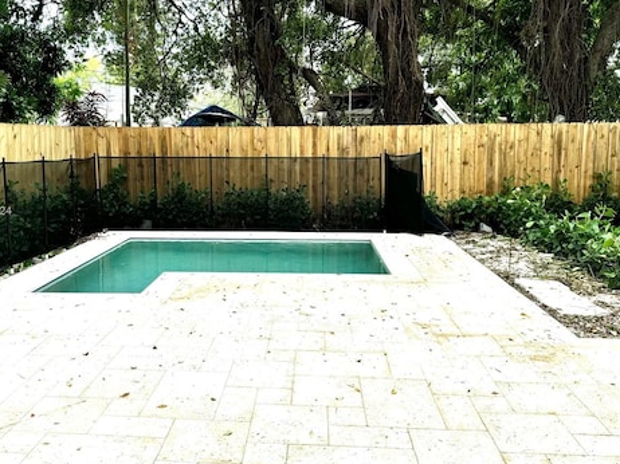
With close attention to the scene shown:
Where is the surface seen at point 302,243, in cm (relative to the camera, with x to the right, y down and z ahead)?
(-11, 15, 755)

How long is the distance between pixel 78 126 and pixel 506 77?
7842 mm

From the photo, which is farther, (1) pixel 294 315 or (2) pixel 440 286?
(2) pixel 440 286

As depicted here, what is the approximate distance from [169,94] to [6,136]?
6.04m

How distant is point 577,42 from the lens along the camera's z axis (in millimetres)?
8797

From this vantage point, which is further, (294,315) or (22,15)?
(22,15)

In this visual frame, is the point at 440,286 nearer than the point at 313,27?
Yes

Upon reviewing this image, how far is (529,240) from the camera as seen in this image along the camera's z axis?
7181mm

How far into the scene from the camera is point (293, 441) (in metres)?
2.41

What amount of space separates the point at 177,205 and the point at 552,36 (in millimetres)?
6295

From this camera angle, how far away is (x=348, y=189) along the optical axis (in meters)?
8.39

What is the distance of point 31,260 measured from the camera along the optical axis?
6.05m

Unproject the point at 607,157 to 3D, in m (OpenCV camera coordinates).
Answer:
(4.38, -1.11, 8.47)

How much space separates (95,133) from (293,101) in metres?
3.60

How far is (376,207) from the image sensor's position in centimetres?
837

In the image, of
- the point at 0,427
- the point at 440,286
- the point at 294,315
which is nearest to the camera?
the point at 0,427

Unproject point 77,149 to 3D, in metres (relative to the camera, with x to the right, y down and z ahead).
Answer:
(-3.60, -1.28, 8.25)

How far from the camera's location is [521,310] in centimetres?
444

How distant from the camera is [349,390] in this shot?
295 cm

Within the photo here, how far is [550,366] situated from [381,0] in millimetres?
6333

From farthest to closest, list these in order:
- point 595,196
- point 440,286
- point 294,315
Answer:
point 595,196, point 440,286, point 294,315

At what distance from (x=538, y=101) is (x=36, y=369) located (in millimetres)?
9102

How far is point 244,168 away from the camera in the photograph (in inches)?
330
